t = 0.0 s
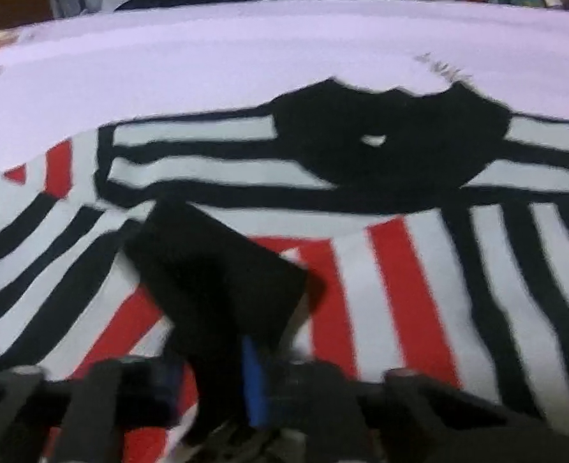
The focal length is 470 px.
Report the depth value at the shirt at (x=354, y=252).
about 21.1 cm
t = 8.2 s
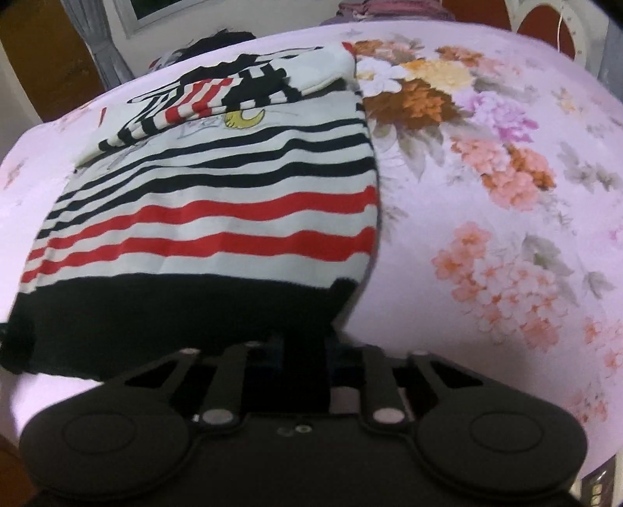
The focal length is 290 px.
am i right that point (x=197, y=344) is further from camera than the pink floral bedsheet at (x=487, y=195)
no
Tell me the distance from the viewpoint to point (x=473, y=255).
about 16.8 cm
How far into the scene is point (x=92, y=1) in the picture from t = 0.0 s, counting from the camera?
about 167.1 cm
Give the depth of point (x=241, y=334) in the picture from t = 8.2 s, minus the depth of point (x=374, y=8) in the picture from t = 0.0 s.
-25.2 cm
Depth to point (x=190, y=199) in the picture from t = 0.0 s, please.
about 26.4 cm
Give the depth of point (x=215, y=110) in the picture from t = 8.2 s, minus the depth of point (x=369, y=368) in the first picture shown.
13.8 cm
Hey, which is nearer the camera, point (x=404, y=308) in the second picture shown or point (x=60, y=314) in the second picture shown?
point (x=404, y=308) in the second picture shown
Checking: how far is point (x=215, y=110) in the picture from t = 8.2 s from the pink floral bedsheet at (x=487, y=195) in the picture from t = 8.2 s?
about 31.5 cm
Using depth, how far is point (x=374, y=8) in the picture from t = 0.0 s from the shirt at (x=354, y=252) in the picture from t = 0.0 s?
about 30.4 cm
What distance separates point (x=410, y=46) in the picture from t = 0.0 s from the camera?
about 35.9 cm
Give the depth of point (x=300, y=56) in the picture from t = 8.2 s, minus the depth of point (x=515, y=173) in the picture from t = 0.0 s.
12.0 cm
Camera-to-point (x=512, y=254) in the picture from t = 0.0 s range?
about 21.2 cm
